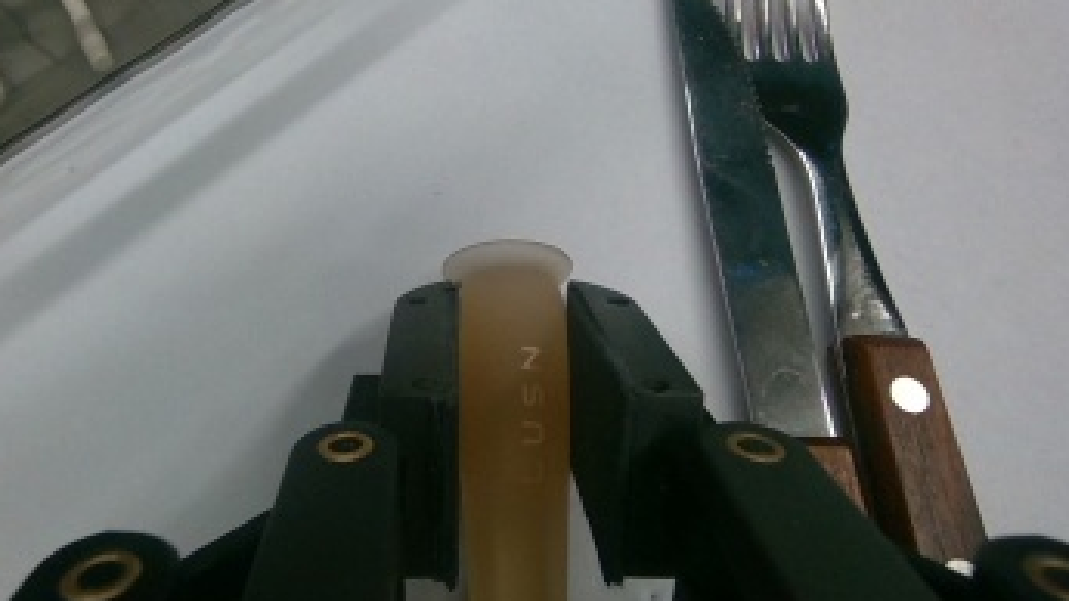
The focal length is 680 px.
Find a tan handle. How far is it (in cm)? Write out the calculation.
Position in the image: (915, 487)
Endpoints: (863, 463), (952, 435)
Size in pixels = √((952 − 863)² + (463 − 435)²) = 93 px
True size ≈ 1.3 cm
Depth = focal length × true size / size in pixels = 680 × 1.3 / 93 = 9.5 cm
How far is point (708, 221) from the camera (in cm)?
12.5
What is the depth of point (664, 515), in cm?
7.3
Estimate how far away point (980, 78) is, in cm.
14.6
